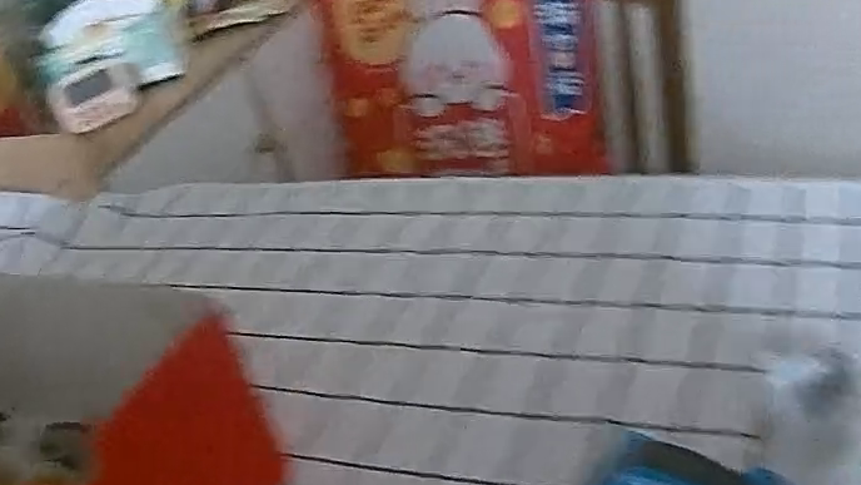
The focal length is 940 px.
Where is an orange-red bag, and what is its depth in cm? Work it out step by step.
Location: (458, 64)
Opposite edges: (330, 76), (596, 55)
Apparent size = sqrt((596 - 330)^2 + (76 - 55)^2) = 267 px
Physical size ≈ 33.3 cm
Depth = focal length * physical size / apparent size = 940 * 33.3 / 267 = 117.2 cm
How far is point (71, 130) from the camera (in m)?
0.880
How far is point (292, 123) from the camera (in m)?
1.100
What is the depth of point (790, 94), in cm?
110.9
